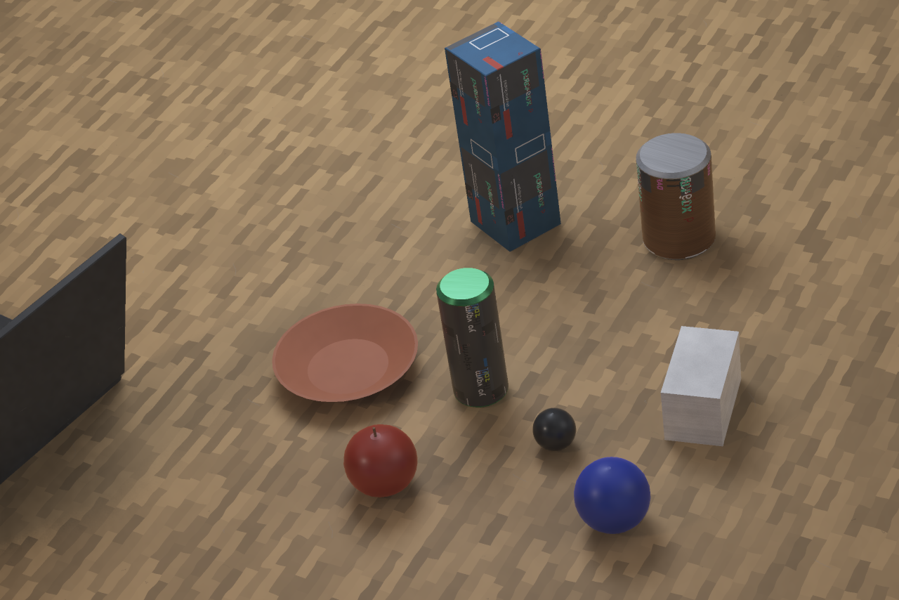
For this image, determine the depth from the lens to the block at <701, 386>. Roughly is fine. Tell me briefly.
Close to 1.9 m.
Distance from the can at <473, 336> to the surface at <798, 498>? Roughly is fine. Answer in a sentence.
I'd say 0.3 m.
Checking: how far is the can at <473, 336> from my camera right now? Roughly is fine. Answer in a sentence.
It's roughly 1.9 m from the lens.
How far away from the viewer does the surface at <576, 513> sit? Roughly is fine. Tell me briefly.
Looks like 1.8 m.
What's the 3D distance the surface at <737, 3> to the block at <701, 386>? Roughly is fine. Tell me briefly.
About 0.7 m, straight-line.
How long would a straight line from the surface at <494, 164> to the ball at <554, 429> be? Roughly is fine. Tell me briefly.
Best guess: 0.3 m.
